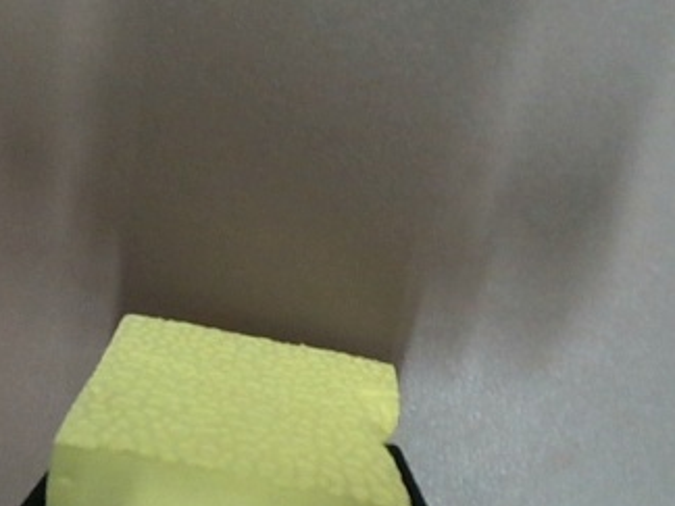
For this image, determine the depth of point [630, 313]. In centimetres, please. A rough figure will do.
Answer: Around 17 cm.
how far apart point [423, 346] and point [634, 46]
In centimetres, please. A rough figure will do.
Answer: approx 7 cm
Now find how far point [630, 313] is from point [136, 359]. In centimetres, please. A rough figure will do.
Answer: My estimate is 10 cm.
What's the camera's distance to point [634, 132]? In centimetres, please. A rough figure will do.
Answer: Approximately 16 cm.
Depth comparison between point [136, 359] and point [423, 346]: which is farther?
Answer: Point [423, 346] is farther.
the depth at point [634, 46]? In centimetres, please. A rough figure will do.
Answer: Estimated at 16 cm.
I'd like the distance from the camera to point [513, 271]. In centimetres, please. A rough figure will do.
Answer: 17 cm, roughly.
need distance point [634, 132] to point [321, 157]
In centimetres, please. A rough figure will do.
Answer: Just about 6 cm.
